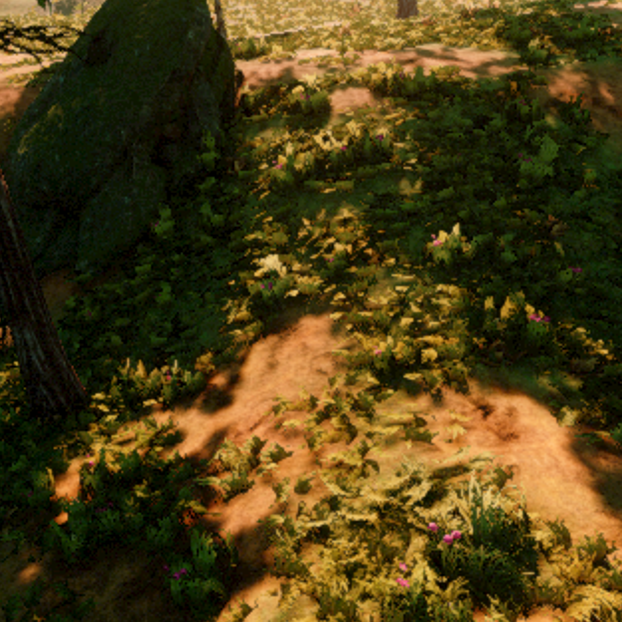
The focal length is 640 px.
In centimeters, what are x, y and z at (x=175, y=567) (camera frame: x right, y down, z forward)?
(-99, 187, 441)

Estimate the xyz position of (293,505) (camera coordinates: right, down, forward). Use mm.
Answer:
(-167, 1594, 5097)

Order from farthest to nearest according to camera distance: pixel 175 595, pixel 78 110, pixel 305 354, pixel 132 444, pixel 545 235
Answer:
pixel 78 110
pixel 545 235
pixel 305 354
pixel 132 444
pixel 175 595

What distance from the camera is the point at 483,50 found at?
13169mm

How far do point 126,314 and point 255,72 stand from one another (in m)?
6.26

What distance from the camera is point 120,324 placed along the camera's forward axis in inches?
350

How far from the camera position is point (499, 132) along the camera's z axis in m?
10.2

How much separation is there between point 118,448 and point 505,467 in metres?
3.80

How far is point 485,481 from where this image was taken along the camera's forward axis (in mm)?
4812

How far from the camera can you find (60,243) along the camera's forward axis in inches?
416

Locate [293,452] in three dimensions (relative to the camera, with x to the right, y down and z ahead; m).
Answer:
(-0.19, 1.30, 5.76)

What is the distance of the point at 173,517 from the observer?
16.8ft

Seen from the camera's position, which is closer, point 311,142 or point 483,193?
point 483,193

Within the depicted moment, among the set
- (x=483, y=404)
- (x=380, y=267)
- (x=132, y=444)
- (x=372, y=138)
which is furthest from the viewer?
(x=372, y=138)

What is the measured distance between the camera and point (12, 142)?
11.4 metres

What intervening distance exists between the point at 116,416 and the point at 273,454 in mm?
2231

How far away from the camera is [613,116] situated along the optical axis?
10845 millimetres

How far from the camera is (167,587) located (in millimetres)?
4505

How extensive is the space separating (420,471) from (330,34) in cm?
1435

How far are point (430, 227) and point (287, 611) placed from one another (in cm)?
551

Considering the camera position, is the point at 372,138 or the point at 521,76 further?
the point at 521,76

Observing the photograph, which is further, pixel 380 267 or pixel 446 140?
pixel 446 140

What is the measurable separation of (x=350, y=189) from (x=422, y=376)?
3.63m
